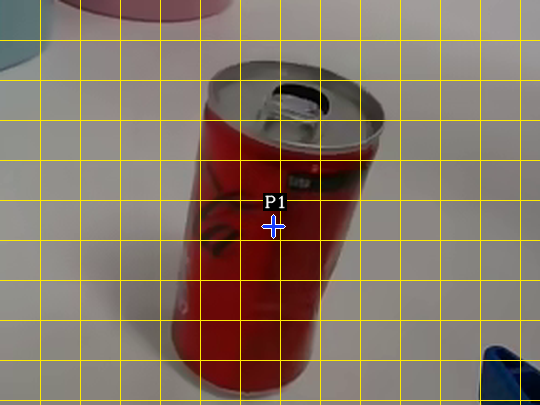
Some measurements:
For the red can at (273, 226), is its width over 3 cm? Yes
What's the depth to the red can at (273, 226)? About 20.5 cm
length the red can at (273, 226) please About 11.1 cm
